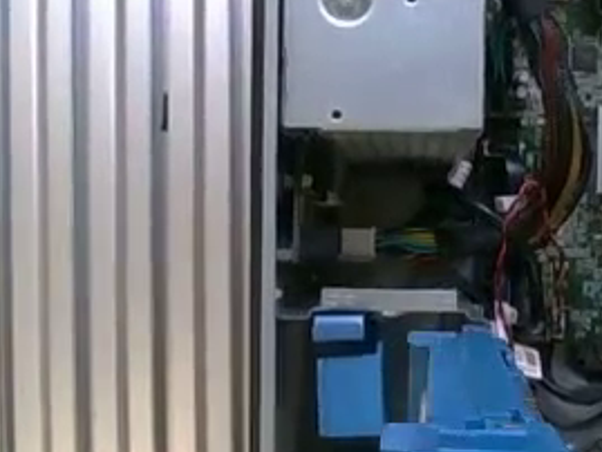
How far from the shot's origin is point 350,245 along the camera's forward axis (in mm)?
332

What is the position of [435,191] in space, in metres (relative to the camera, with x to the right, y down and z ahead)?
(0.062, -0.016, 0.405)

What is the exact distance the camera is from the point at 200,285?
0.448m

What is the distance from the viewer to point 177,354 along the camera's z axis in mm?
447

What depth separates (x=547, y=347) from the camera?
1.326 feet

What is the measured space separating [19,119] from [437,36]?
256mm

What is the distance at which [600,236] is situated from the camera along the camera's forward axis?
1.325 feet

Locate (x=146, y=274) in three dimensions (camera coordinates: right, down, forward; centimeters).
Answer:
(-7.5, 2.4, 44.9)

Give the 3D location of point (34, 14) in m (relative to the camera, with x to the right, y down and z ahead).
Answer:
(-0.129, -0.103, 0.456)

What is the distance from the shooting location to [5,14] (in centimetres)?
46.1

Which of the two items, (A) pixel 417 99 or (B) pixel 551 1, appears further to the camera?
(B) pixel 551 1

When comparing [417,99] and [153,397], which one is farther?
[153,397]

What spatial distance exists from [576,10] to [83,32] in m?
0.239

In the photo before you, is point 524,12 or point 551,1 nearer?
point 524,12

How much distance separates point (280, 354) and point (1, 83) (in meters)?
0.247

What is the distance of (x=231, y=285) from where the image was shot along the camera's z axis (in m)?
0.444

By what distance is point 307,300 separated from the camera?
304 mm

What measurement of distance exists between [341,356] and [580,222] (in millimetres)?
176

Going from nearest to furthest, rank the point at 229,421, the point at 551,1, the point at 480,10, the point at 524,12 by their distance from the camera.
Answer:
the point at 480,10, the point at 524,12, the point at 551,1, the point at 229,421

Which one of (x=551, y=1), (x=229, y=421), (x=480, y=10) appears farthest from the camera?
(x=229, y=421)

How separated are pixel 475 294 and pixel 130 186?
185 millimetres

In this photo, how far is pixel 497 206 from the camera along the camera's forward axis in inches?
14.97

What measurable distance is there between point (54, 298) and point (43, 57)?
11.9 centimetres
